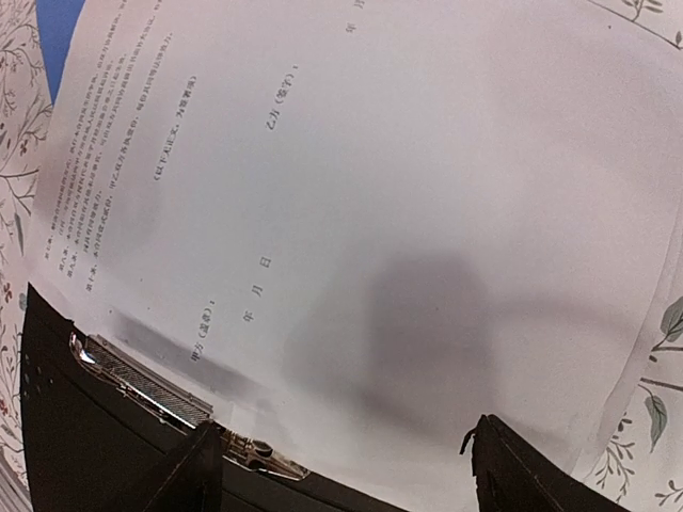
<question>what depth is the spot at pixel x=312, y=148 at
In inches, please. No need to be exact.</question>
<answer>It's about 5 inches away.</answer>
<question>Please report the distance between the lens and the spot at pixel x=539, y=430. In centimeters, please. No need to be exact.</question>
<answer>11 centimeters.</answer>
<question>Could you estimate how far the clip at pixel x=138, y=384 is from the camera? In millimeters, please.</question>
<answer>Depth: 120 millimeters.</answer>
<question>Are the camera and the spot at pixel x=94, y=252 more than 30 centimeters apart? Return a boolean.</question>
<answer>False</answer>
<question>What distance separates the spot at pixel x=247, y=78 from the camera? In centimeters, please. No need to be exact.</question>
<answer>Roughly 13 centimeters from the viewpoint.</answer>
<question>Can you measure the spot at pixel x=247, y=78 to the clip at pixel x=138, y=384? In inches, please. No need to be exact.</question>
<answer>Around 5 inches, point to point.</answer>
